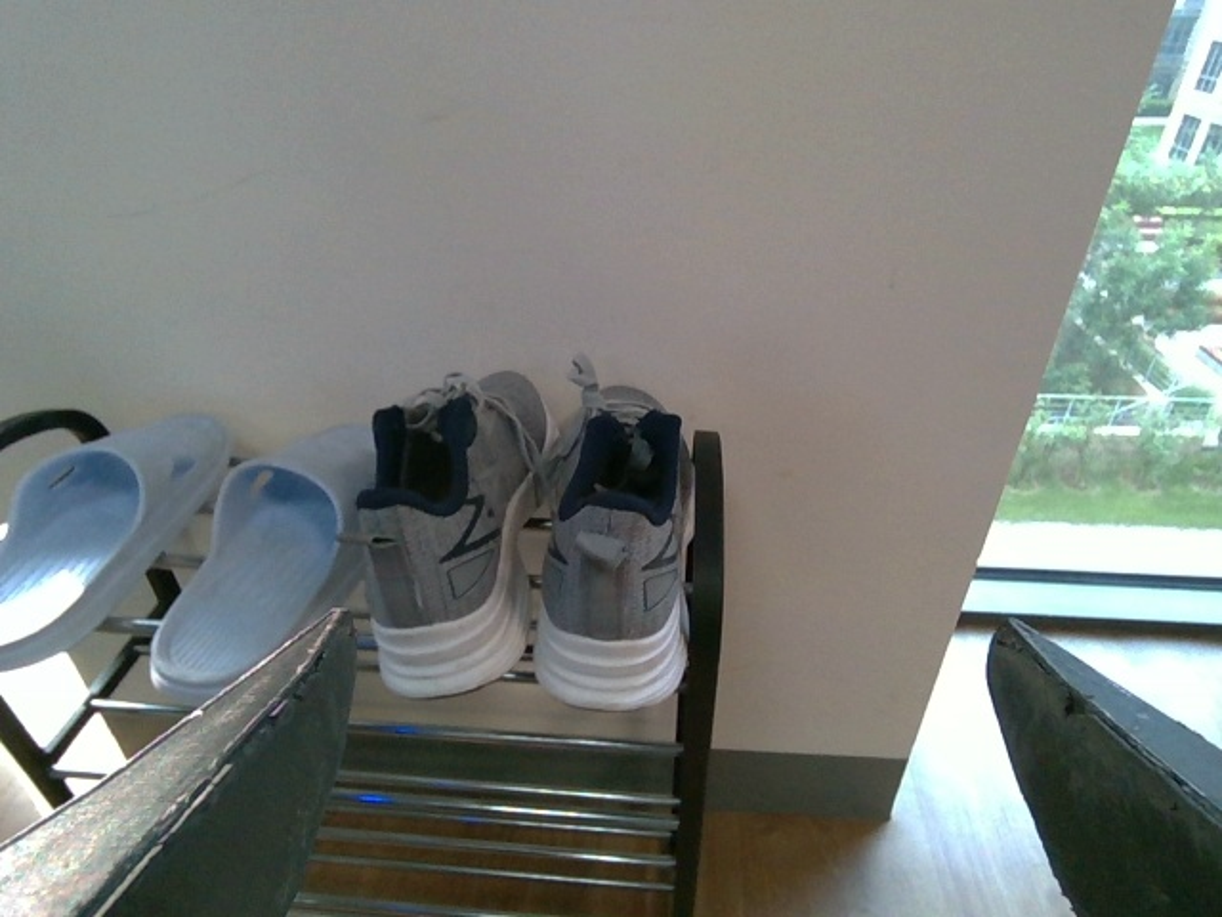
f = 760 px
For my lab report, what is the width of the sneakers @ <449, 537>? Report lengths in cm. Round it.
9 centimetres.
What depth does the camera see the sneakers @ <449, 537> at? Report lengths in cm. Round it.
39 centimetres.
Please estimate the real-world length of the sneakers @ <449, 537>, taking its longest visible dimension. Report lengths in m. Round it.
0.19 metres.
